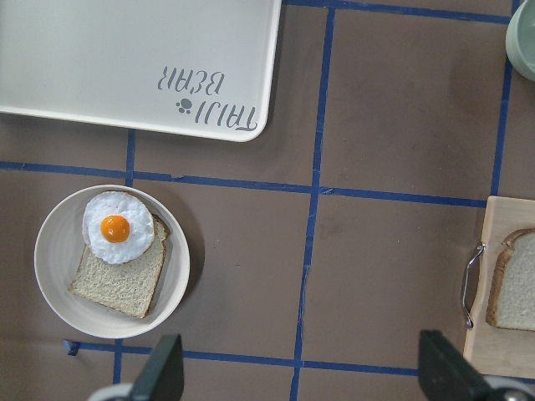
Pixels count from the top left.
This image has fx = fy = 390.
If the robot was trying to centre the plate located at (60, 240), did its aim overshoot to the left?
no
Would the plate located at (60, 240) be cut away before the middle if you cropped the photo bit by bit from its right side?
no
